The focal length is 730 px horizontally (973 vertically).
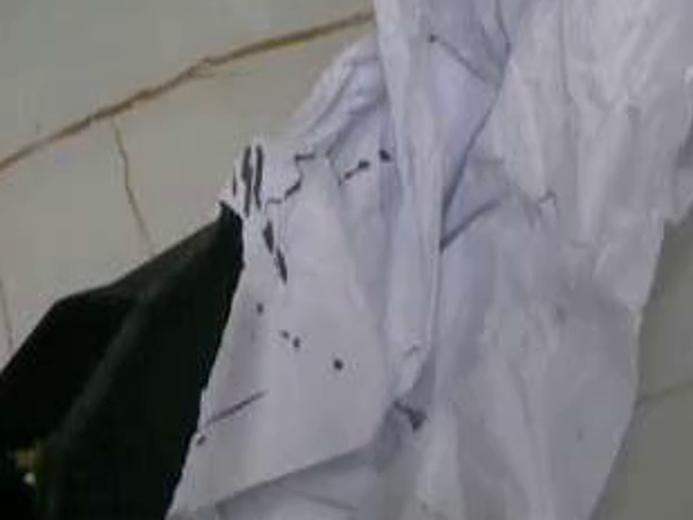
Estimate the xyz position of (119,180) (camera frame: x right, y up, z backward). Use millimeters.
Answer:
(-66, 18, -233)

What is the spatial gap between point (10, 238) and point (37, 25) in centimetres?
9.6

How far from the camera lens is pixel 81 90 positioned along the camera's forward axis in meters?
0.27

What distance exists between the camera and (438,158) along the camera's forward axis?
142 millimetres

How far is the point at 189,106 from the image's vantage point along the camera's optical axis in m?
0.24

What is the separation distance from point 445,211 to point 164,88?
0.14 metres

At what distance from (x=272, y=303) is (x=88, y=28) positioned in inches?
7.30

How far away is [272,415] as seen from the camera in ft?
0.43

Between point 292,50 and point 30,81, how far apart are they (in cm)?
10.9

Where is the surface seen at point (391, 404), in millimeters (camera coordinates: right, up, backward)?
(8, -19, -130)

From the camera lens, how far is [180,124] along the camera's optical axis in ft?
0.77

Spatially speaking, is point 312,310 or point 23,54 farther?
point 23,54

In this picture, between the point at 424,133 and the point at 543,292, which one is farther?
the point at 424,133

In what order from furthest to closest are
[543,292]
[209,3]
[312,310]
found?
1. [209,3]
2. [312,310]
3. [543,292]

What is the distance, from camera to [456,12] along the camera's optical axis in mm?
146

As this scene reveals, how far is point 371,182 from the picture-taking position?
150 millimetres

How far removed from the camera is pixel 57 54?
0.29 meters

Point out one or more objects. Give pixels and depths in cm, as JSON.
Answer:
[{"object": "paper", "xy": [530, 223], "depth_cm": 12.5}]
